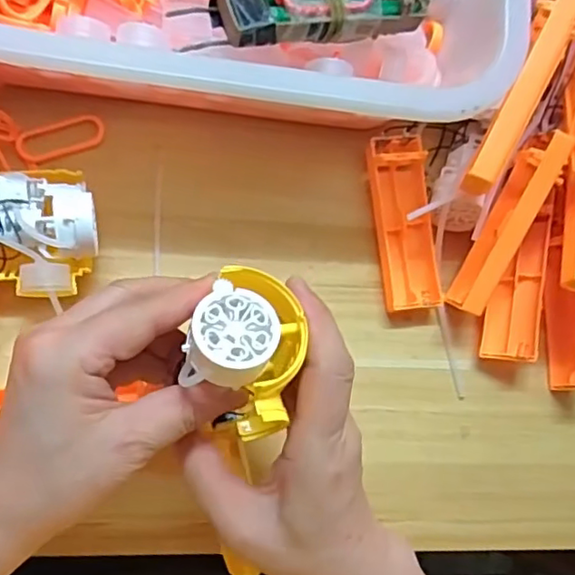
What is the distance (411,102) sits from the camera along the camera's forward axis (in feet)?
1.10

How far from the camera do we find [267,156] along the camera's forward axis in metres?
0.40

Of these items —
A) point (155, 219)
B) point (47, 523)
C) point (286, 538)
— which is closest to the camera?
point (47, 523)

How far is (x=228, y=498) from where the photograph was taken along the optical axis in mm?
251

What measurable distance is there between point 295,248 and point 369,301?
5.9cm

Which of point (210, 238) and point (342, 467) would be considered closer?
point (342, 467)

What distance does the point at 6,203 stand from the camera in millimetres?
310

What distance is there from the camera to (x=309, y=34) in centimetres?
32.4

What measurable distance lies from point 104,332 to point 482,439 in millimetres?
261

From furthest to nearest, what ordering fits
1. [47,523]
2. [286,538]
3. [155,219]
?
[155,219], [286,538], [47,523]

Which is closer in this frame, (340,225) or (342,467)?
(342,467)

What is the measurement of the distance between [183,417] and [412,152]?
0.24m

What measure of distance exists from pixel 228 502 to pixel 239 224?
0.627 ft

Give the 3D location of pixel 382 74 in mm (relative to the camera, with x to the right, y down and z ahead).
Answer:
(51, -116, 359)

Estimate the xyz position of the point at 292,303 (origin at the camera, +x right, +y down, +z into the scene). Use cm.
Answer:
(0.1, 0.8, 25.0)

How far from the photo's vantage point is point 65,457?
0.706ft

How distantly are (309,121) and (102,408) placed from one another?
0.25m

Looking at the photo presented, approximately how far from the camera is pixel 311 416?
24.1 centimetres

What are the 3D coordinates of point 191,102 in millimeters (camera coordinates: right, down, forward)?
(-59, -108, 370)

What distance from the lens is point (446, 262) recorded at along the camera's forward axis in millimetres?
402

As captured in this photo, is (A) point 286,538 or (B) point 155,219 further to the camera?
(B) point 155,219

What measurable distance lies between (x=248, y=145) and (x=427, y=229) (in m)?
0.13

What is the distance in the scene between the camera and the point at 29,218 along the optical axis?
31.2cm
